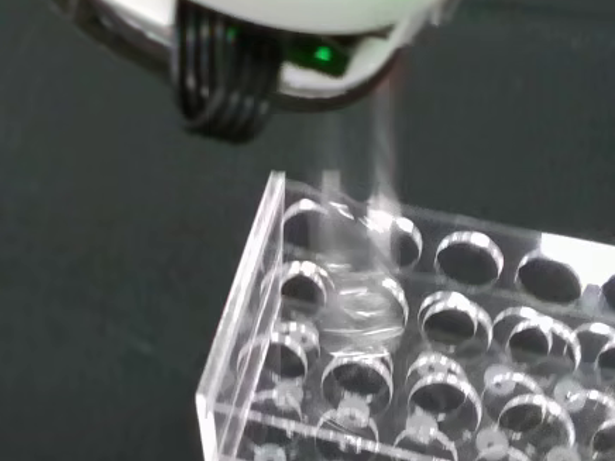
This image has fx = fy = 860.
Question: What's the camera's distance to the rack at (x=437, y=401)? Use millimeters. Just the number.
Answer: 309

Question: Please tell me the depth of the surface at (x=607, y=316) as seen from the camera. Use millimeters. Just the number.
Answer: 334

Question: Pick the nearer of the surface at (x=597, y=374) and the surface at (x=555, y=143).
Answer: surface at (x=597, y=374)

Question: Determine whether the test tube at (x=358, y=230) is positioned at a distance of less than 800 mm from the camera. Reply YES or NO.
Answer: YES

